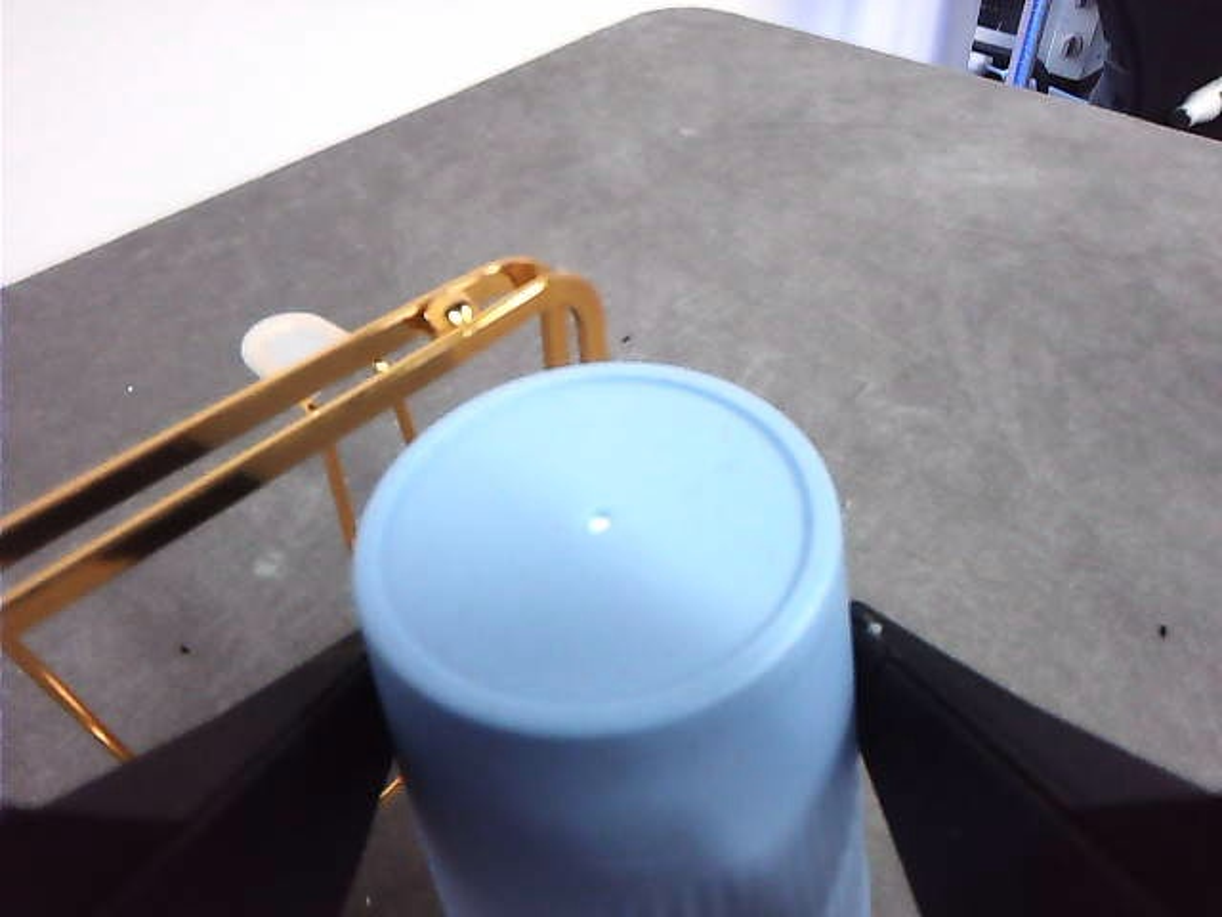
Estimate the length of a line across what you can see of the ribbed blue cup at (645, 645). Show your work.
True size ≈ 5.0 cm
Endpoints: (372, 664), (848, 631)
Apparent size = √((848 - 372)² + (664 - 631)²) = 477 px
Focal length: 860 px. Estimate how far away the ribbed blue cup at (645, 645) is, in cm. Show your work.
Distance from the camera = focal length × true size / apparent size = 860 × 5.0 / 477 = 9.0 cm
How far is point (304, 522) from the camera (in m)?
0.34
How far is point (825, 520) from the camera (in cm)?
9.2
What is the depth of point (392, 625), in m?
0.09
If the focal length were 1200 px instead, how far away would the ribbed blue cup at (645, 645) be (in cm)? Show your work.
Distance from the camera = focal length × true size / apparent size = 1200 × 5.0 / 477 = 12.6 cm
